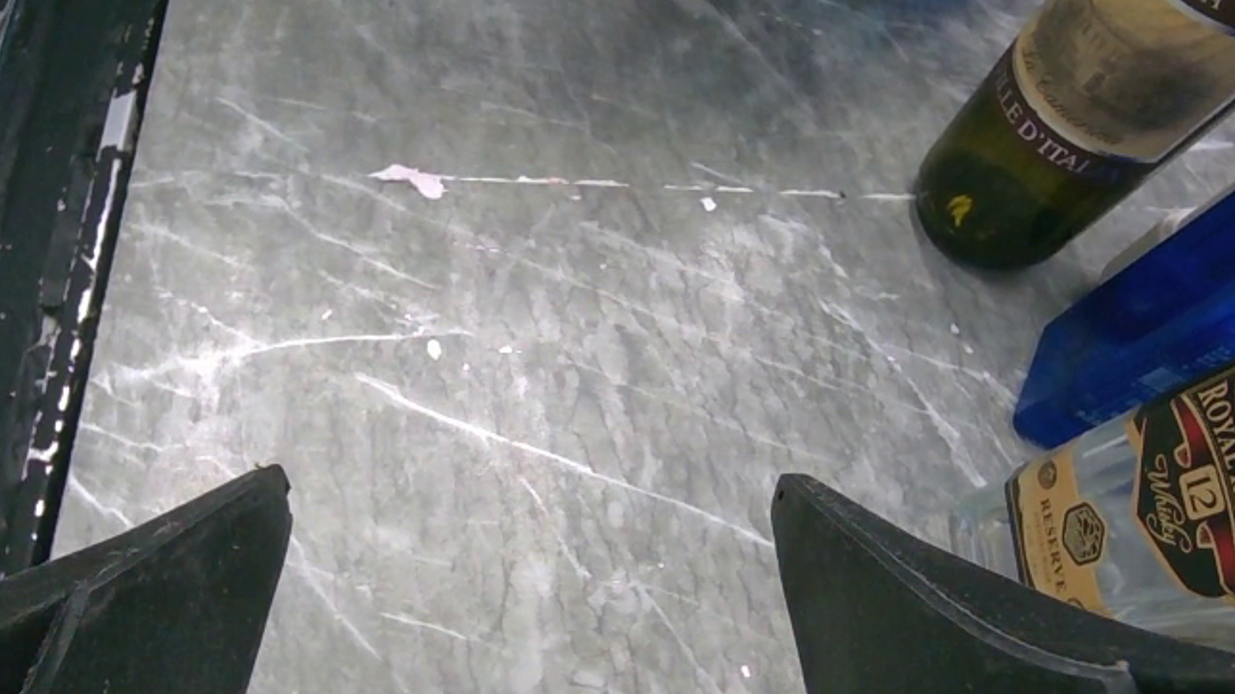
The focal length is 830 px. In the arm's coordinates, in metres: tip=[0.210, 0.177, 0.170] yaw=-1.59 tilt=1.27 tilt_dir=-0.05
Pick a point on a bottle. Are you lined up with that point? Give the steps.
Bottle: at (1178, 16)
Where the gripper would land, going straight down: (499, 618)
Gap right in the picture ≈ 0.197 m
Gap up in the picture ≈ 0.160 m
Picture right, in the arm's axes = (cos(yaw), sin(yaw)) = (cos(-1.59), sin(-1.59)) = (-0.019, -1.000)
Picture up, in the arm's axes = (-sin(yaw), cos(yaw)) = (1.000, -0.019)
Move = gap right × picture right + gap up × picture up = 0.197 × (-0.019, -1.000) + 0.160 × (1.000, -0.019) = (0.156, -0.200) m
New position = tip + move = (0.210, 0.177) + (0.156, -0.200) = (0.366, -0.023) m
Length of the move = √(0.156² + (-0.200)²) = 0.254 m
Lined up (within 0.02 m)? 0.254 ≥ 0.02, so no
